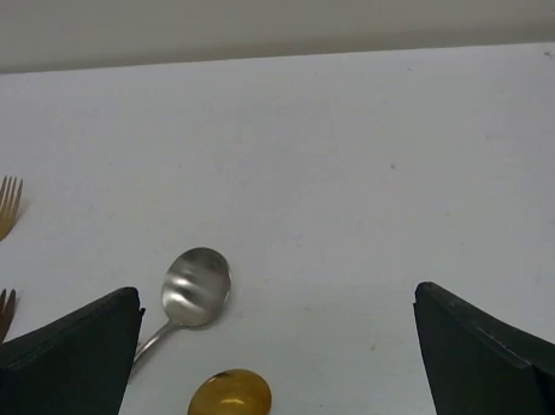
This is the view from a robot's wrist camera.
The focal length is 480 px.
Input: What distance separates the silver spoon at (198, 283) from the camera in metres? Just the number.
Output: 0.293
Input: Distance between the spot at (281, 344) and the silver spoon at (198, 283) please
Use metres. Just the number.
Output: 0.063
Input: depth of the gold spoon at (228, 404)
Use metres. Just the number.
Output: 0.255
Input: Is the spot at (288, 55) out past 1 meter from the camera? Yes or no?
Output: No.
